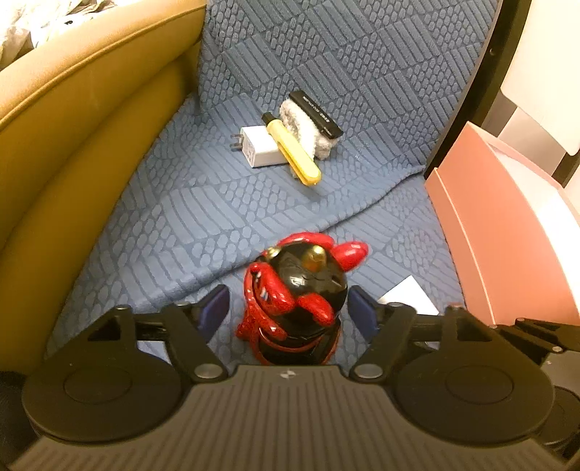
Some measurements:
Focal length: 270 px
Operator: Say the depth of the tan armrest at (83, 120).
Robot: Approx. 0.131 meters
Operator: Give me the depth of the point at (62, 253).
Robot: Approx. 0.146 meters
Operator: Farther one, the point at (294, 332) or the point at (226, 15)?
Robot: The point at (226, 15)
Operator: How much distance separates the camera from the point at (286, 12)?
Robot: Approx. 0.243 meters
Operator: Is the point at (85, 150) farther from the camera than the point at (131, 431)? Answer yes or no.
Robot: Yes
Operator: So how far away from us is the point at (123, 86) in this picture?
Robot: Approx. 0.165 meters
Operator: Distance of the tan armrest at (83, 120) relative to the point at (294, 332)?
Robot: Approx. 0.187 meters
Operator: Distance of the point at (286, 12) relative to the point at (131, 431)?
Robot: Approx. 0.361 meters
